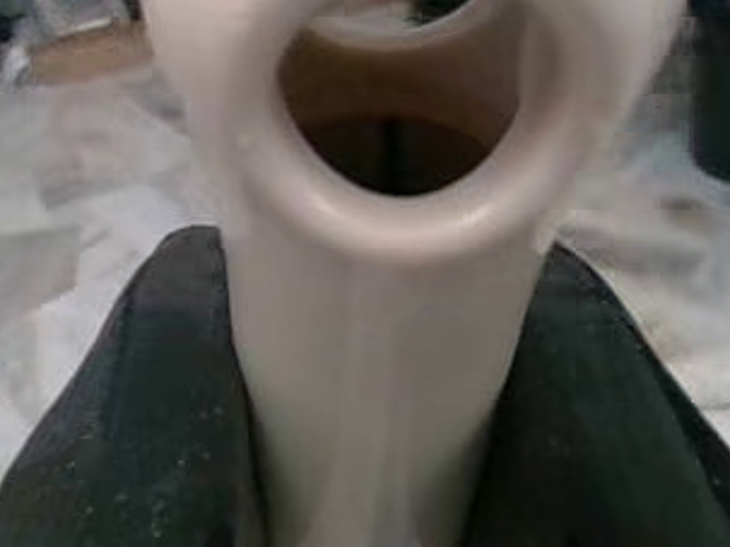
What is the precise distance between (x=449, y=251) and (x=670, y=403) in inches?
1.13

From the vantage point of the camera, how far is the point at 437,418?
0.229ft

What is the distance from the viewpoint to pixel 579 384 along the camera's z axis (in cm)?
7.3

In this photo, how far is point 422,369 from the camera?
66 millimetres

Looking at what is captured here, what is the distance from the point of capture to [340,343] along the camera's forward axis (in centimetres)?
6.4

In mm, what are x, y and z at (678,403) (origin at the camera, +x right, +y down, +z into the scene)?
(26, 11, 86)

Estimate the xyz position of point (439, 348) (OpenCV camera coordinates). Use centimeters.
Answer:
(0.5, 0.5, 6.5)

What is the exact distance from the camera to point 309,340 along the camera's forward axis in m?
0.065

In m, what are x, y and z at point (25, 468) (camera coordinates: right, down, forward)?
(-0.024, 0.014, 0.069)

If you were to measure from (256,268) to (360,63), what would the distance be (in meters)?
0.016

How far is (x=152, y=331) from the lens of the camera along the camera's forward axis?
0.234 feet

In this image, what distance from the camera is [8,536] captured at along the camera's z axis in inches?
2.37

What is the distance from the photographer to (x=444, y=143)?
0.067m

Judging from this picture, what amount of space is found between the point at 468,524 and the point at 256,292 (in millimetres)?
32

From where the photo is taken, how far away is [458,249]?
0.059 metres
